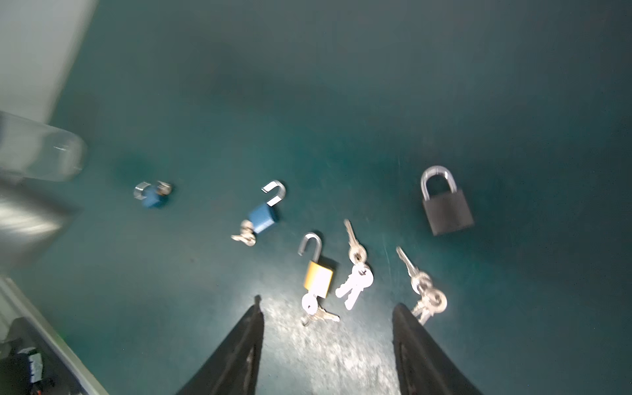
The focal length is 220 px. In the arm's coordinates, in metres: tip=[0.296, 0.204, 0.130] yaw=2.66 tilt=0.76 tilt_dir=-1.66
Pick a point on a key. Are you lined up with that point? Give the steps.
Key: pixel (356, 251)
Going straight down, the gripper lands at: (369, 277)
Offset right in the image: about -0.011 m
Offset up in the image: about 0.021 m
Image right, in the arm's axes = (cos(yaw), sin(yaw)) = (cos(2.66), sin(2.66)) = (-0.886, 0.463)
Image up, in the arm's axes = (-sin(yaw), cos(yaw)) = (-0.463, -0.886)
Move = offset right * image right + offset up * image up = -0.011 * (-0.886, 0.463) + 0.021 * (-0.463, -0.886) = (0.000, -0.024) m
New position = tip + move = (0.296, 0.204) + (0.000, -0.024) = (0.296, 0.180) m
Distance to move = sqrt(0.000^2 + (-0.024)^2) = 0.024 m
Lined up (within 0.02 m)? 0.024 >= 0.02, so no
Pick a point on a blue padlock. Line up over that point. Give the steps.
Blue padlock: pixel (150, 194)
Going straight down, the gripper lands at: (369, 277)
Offset right in the image: about -0.294 m
Offset up in the image: about 0.092 m
Image right, in the arm's axes = (cos(yaw), sin(yaw)) = (cos(2.66), sin(2.66)) = (-0.886, 0.463)
Image up, in the arm's axes = (-sin(yaw), cos(yaw)) = (-0.463, -0.886)
Move = offset right * image right + offset up * image up = -0.294 * (-0.886, 0.463) + 0.092 * (-0.463, -0.886) = (0.218, -0.218) m
New position = tip + move = (0.296, 0.204) + (0.218, -0.218) = (0.514, -0.014) m
Distance to move = sqrt(0.218^2 + (-0.218)^2) = 0.308 m
Already lined up (within 0.02 m)? 0.308 >= 0.02, so no
